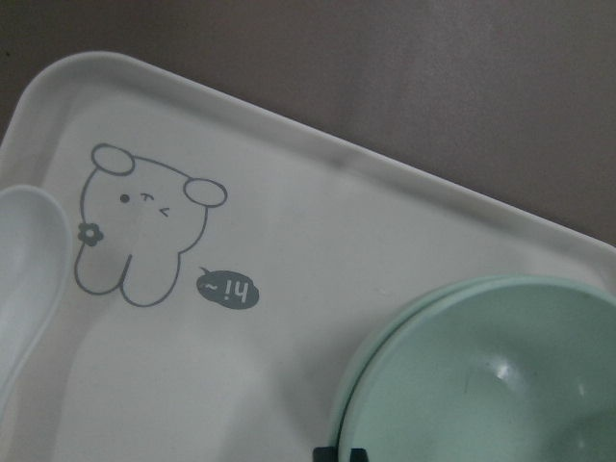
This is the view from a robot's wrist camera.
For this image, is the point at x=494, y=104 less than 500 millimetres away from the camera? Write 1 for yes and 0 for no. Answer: 1
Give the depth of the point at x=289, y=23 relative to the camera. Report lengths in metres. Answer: 0.210 metres.
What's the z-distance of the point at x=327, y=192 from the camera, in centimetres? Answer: 21.0 centimetres.
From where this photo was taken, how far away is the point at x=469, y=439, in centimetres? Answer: 19.5 centimetres.
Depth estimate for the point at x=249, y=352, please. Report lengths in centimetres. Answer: 20.1 centimetres.
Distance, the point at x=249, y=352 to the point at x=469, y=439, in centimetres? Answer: 10.3 centimetres.
